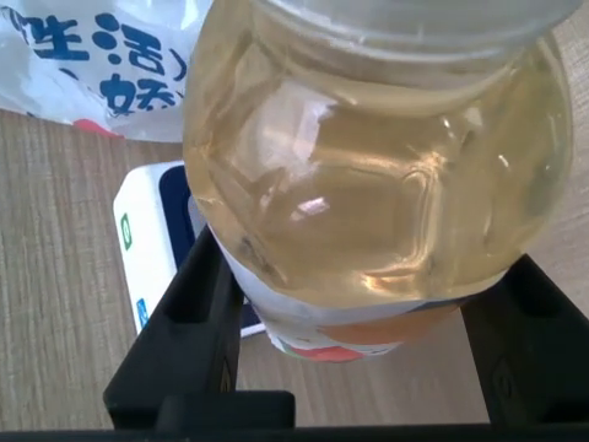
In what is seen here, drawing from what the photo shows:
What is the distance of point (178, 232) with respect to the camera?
18.7 cm

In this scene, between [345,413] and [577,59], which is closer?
[345,413]

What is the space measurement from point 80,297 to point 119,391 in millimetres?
165

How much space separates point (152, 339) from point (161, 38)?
0.433ft

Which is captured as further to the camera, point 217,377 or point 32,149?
point 32,149

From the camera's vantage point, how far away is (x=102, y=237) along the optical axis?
0.226 metres

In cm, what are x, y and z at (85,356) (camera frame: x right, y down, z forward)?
(-10.5, 6.8, 20.4)

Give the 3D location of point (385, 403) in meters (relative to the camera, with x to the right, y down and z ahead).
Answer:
(0.062, 0.123, 0.267)

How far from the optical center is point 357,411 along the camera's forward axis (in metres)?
0.257

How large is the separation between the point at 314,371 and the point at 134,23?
0.211 metres

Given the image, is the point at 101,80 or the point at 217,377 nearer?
the point at 217,377

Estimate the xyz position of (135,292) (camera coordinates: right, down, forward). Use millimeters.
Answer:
(-78, 35, 199)

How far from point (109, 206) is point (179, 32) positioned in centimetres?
11.6

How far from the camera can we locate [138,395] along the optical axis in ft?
0.221

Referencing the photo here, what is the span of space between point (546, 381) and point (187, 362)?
0.204 ft

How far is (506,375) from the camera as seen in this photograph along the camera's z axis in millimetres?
79

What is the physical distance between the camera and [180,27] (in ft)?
0.518

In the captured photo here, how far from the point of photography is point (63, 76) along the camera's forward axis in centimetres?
18.4

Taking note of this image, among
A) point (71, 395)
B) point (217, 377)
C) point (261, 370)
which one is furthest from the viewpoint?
point (261, 370)

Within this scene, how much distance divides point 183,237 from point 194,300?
10.5 centimetres

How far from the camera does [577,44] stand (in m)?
0.327

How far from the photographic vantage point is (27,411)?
187mm

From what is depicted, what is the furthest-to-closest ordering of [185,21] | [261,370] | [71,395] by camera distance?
[261,370] → [71,395] → [185,21]
